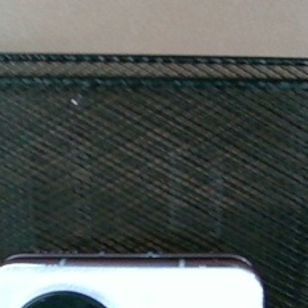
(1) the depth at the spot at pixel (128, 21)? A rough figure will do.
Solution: Around 21 cm
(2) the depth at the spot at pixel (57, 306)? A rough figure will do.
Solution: Around 13 cm
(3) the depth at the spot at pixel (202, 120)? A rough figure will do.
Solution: Around 22 cm
